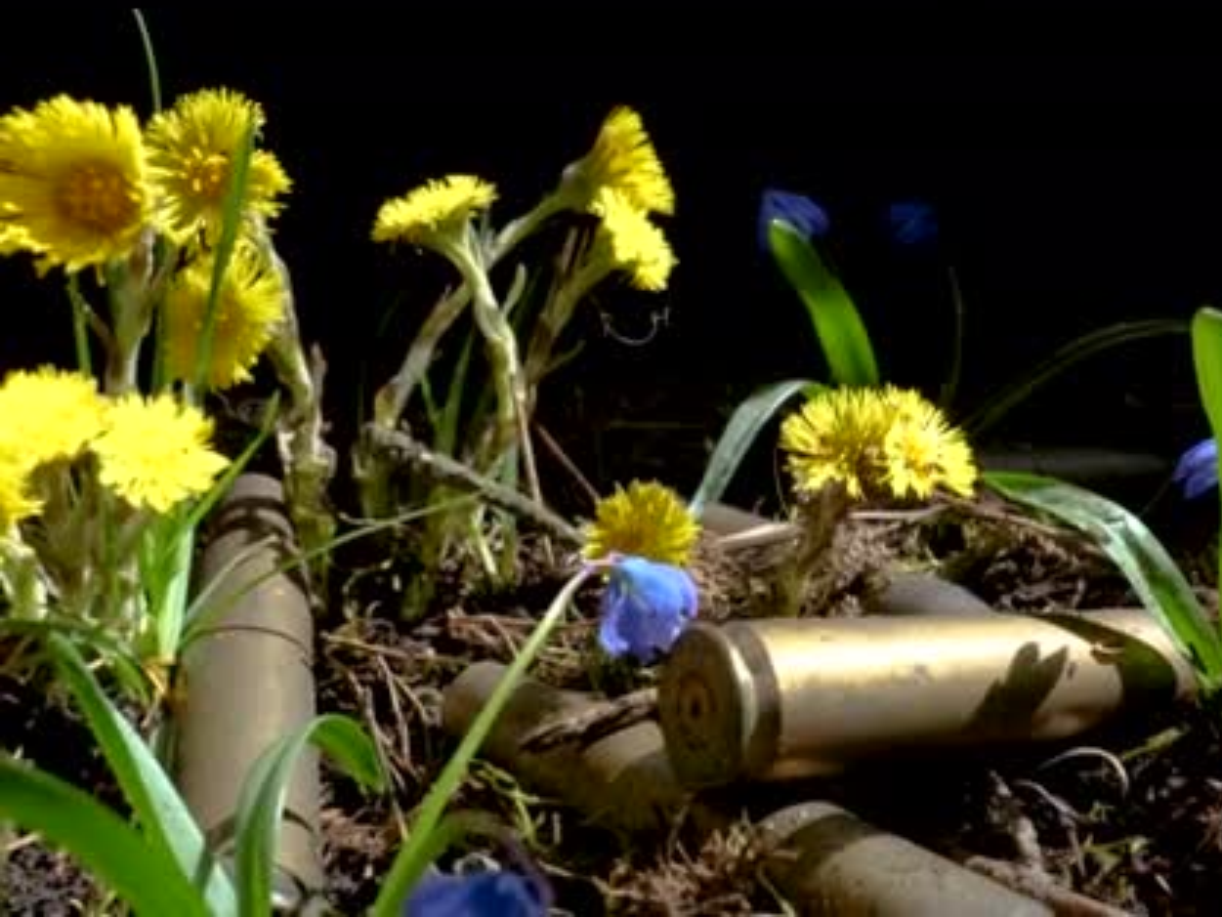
Which is nearer to us in this shot, the yellow flower seen at x=209, y=162 or the spot at x=279, y=33?
The yellow flower seen at x=209, y=162.
I need the actual distance from the brass shell casing seen at x=904, y=687 to the yellow flower seen at x=209, y=162, not the on-screen one.
137 mm.
Which one is more distant from the lens: the spot at x=288, y=57 or the brass shell casing seen at x=904, y=687?
The spot at x=288, y=57.
Looking at this photo, what's the depth of the spot at x=218, y=33?
748 mm.
How far does the spot at x=71, y=39 lie from the point of view of this shot?
737 mm.
What's the as-the-crow-flies distance from the spot at x=71, y=39 to the spot at x=218, y=33?
28 mm.
